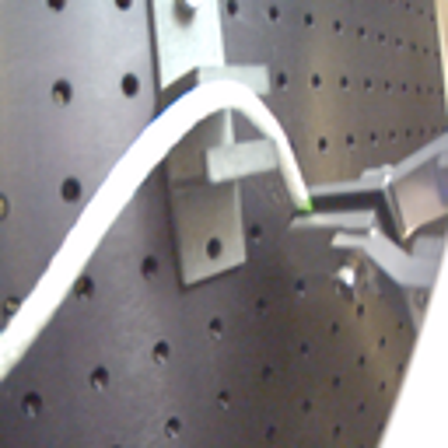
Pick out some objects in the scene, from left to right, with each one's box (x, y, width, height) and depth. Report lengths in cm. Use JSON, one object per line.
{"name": "metal bracket", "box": [154, 0, 116, 284], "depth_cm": 13.3}
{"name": "metal bracket", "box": [203, 140, 77, 46], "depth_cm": 11.9}

